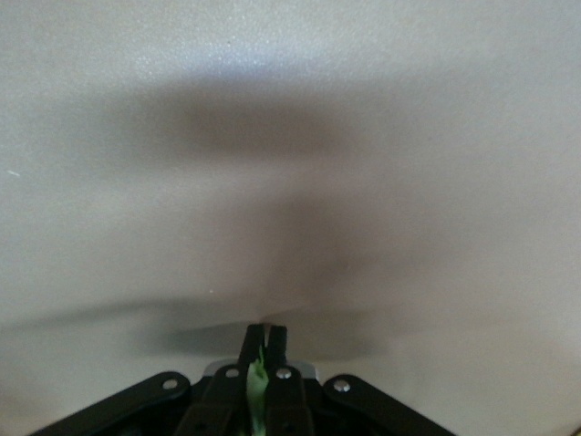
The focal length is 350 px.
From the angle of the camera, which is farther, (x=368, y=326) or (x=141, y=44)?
(x=368, y=326)

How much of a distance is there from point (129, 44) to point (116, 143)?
0.116 ft

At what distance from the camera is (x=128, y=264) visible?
149 mm

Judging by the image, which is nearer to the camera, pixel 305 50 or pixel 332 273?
pixel 305 50

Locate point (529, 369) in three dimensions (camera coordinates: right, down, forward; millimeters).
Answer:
(122, 78, 178)

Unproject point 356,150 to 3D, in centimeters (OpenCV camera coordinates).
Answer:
(2.6, -2.6, 13.7)

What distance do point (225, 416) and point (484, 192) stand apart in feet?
0.418

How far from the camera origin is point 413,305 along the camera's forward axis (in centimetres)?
16.2

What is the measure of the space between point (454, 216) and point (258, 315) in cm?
9.5

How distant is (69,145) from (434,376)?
19.4 cm

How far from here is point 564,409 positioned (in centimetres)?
18.8

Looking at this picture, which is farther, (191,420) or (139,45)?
(139,45)

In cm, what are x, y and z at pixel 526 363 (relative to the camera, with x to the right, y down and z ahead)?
(12.0, 7.4, 17.6)

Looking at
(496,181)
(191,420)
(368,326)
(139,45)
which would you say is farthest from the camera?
(368,326)

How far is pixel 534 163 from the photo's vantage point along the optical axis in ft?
0.466

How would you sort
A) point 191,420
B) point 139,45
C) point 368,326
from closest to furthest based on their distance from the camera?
point 191,420 < point 139,45 < point 368,326

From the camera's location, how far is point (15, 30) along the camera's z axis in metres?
0.119

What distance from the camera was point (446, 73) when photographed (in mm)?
129

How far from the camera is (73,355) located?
162mm

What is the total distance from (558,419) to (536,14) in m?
0.202

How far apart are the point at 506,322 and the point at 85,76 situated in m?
0.208

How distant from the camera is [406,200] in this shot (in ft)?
0.474

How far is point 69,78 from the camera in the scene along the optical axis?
12.5 centimetres
